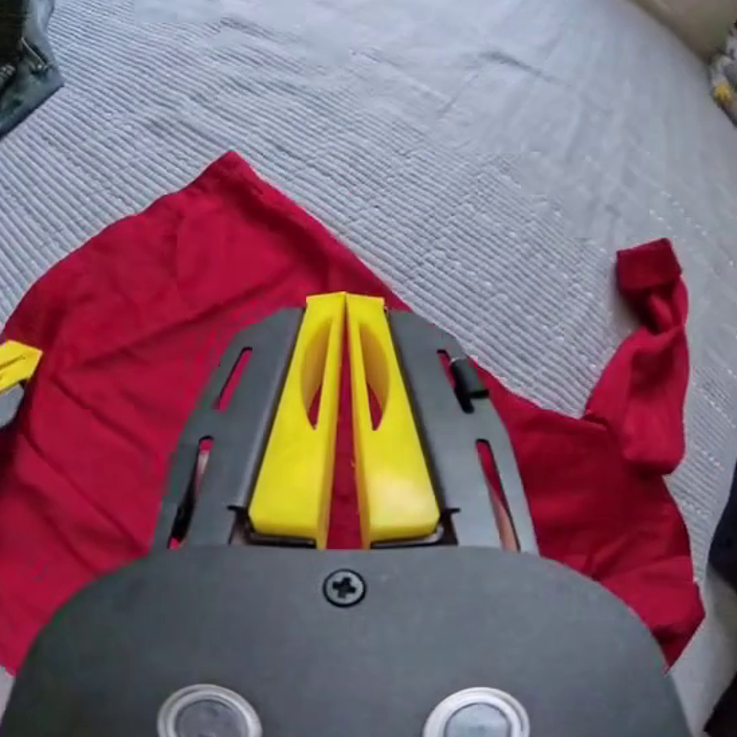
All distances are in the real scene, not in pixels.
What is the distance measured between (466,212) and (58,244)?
38.5cm

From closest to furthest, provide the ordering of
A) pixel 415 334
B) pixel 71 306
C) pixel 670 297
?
pixel 415 334 < pixel 71 306 < pixel 670 297

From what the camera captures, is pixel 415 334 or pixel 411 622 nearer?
pixel 411 622

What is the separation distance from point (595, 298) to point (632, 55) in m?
0.743

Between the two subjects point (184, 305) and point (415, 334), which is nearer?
point (415, 334)

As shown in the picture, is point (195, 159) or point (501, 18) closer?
point (195, 159)

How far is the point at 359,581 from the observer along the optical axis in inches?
2.04

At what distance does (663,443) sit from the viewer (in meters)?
0.296

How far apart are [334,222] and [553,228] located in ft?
0.791

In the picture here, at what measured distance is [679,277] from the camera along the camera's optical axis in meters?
0.354

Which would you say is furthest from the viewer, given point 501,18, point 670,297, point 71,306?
point 501,18

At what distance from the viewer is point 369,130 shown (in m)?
0.335

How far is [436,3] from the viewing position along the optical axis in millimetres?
418

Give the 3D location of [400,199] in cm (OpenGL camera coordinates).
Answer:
(3.2, 15.7, -32.8)

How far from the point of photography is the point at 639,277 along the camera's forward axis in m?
0.337

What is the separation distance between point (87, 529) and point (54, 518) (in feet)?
0.094

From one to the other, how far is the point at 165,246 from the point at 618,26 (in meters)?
1.150

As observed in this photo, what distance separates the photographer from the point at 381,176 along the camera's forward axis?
32.8cm

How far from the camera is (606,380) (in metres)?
0.318

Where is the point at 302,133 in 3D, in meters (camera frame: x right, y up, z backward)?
(-0.065, 0.229, -0.319)

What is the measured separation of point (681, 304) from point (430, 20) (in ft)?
1.727

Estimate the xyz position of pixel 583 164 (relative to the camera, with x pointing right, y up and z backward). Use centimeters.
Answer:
(28.8, 25.3, -39.9)

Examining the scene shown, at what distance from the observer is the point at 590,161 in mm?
404
